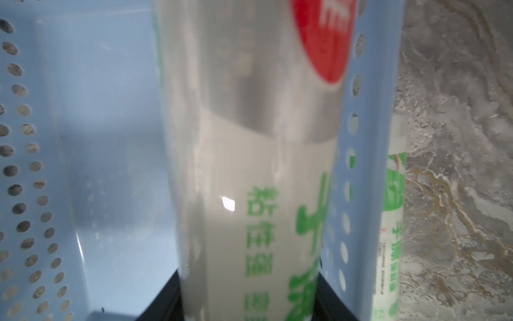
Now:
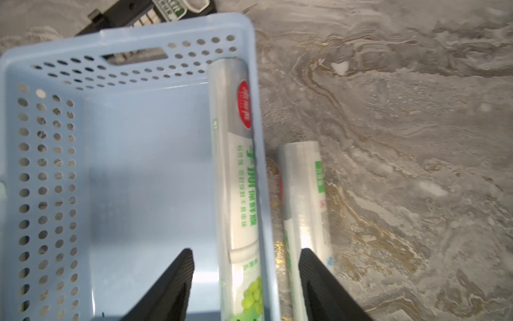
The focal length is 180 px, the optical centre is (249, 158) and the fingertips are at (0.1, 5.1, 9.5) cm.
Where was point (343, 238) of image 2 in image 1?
[442, 253]
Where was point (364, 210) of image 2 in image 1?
[486, 217]
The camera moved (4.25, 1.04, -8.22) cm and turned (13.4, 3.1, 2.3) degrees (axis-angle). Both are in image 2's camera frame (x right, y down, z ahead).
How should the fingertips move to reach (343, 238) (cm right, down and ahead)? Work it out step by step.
In image 1: (442, 253)
Lens distortion: small
With the camera's turn undone = (442, 253) rotated by (-13.4, -3.1, -2.3) degrees = (455, 298)
Disparity in x = 455 - 343 = 112 px
Pixels from centre = 455 - 249 = 206 px
Depth = (focal length · move right - pixels from centre · move ahead) / disparity = (180 · 4.25 - 206 · (-8.22)) / 112 = (765 - (-1693.32)) / 112 = 2458.32 / 112 = 21.9 cm
Right of the camera ≈ 11.4 cm
Down from the camera ≈ 9.2 cm
From the fingertips = (right, down, depth) - fingertips = (11.4, 9.2, 21.9) - (0.1, 5.1, 9.5) = (11.3, 4.1, 12.4) cm
Would the fingertips close on that exact spot? no
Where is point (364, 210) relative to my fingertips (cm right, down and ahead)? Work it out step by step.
In image 1: (486, 217)
Lens distortion: small
With the camera's turn undone = (486, 217) rotated by (-13.4, -3.1, -2.3) degrees = (486, 252)
Disparity in x = 486 - 364 = 122 px
Pixels from centre = 486 - 249 = 237 px
Depth = (focal length · move right - pixels from centre · move ahead) / disparity = (180 · 4.25 - 237 · (-8.22)) / 122 = (765 - (-1948.14)) / 122 = 2713.14 / 122 = 22.2 cm
Right of the camera ≈ 14.1 cm
Down from the camera ≈ 6.0 cm
From the fingertips = (right, down, depth) - fingertips = (14.1, 6.0, 22.2) - (0.1, 5.1, 9.5) = (14.0, 0.9, 12.7) cm
Would the fingertips close on that exact spot? no
